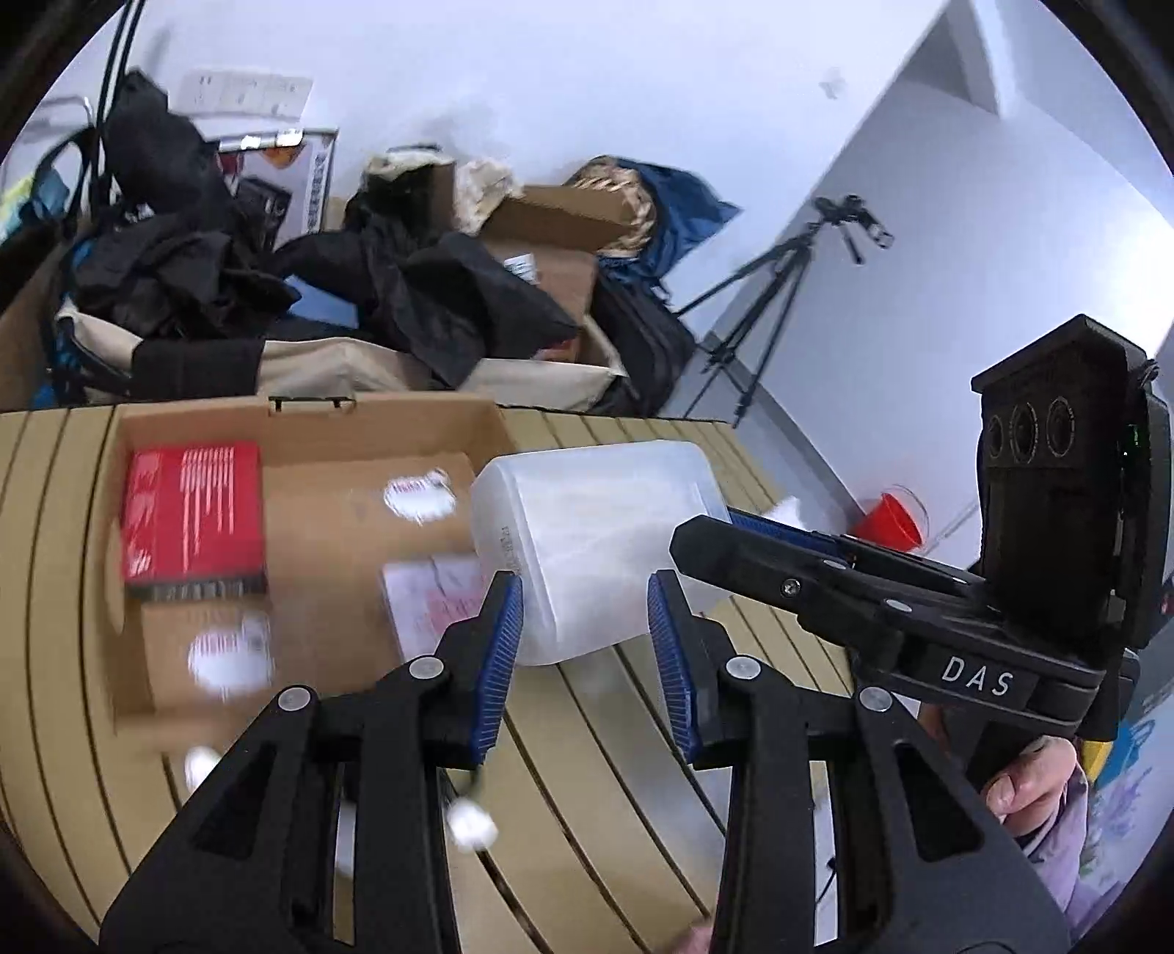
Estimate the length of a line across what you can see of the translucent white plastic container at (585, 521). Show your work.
Real span ≈ 6.5 cm
Opposite edges: (574, 448), (636, 635)
Span in the image = √((636 − 574)² + (635 − 448)²) = 197 px
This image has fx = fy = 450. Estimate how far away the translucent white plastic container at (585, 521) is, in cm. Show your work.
Depth = focal length × real span ÷ span in the image = 450 × 6.5 ÷ 197 = 14.8 cm
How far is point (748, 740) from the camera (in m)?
0.061
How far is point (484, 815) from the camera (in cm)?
21.1
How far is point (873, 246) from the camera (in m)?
1.807
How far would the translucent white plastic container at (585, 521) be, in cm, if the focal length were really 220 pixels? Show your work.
Depth = focal length × real span ÷ span in the image = 220 × 6.5 ÷ 197 = 7.3 cm
